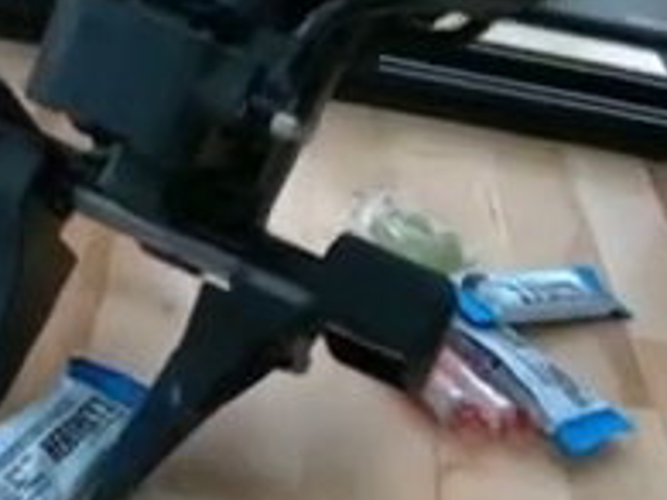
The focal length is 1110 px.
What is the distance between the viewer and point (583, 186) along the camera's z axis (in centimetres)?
55.9

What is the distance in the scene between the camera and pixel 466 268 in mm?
455

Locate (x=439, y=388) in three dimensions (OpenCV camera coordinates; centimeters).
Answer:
(3.6, 4.8, 38.2)

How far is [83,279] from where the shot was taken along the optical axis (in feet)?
1.34

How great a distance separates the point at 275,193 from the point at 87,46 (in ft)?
0.25

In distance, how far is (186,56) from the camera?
27.0 centimetres

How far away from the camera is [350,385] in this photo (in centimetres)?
38.8

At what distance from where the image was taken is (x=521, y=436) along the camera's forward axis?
382 millimetres

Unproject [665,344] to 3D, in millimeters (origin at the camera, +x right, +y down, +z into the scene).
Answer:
(135, 39, 454)

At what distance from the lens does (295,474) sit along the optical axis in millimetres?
344

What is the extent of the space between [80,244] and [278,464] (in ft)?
0.44

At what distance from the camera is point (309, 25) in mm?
301

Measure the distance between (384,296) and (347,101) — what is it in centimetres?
30.0

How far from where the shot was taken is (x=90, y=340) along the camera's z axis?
0.38 metres

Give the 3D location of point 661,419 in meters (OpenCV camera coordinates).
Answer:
(0.121, 0.063, 0.409)
